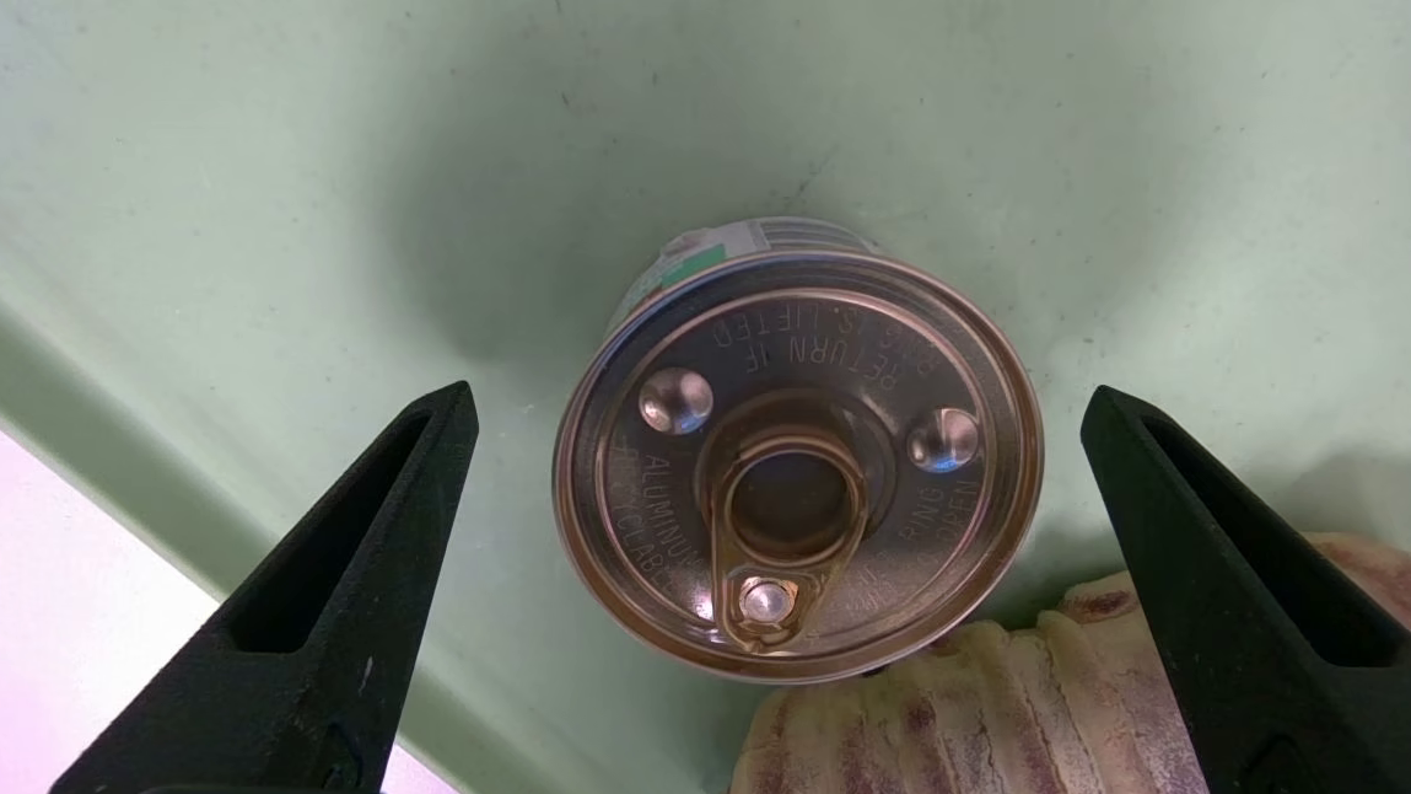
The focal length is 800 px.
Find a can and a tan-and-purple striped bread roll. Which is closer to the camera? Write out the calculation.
Can: at (802, 446), depth ~ 10.4 cm
Tan-and-purple striped bread roll: at (992, 760), depth ~ 13.8 cm
Compare the depths: 10.4 < 13.8
Closer: can
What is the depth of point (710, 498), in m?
0.109
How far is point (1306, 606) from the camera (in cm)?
8.0
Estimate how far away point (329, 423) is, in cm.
14.0
